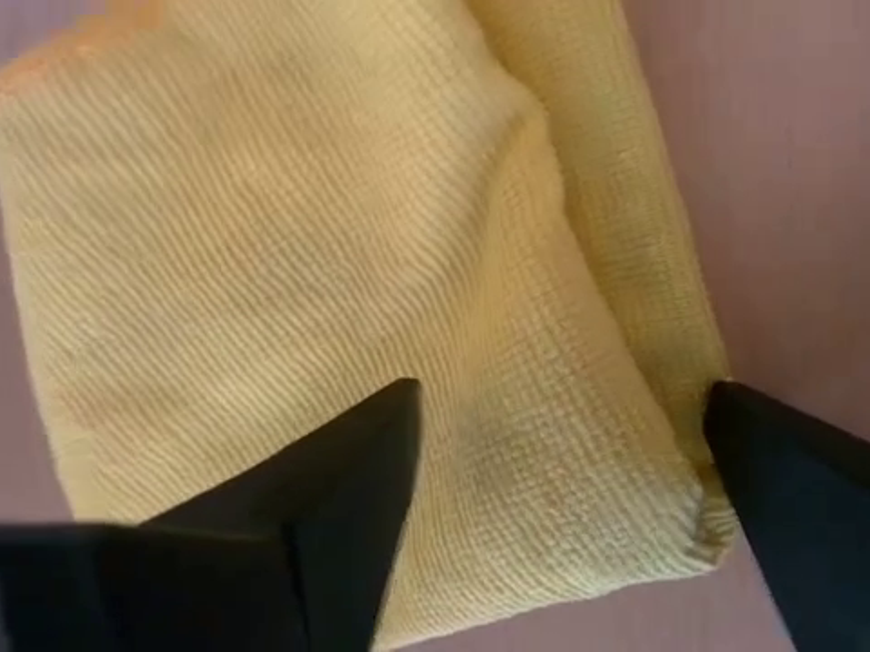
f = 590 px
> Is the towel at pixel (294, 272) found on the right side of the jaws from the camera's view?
no
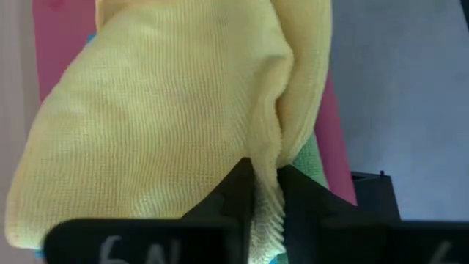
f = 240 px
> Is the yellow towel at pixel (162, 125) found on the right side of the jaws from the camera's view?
no
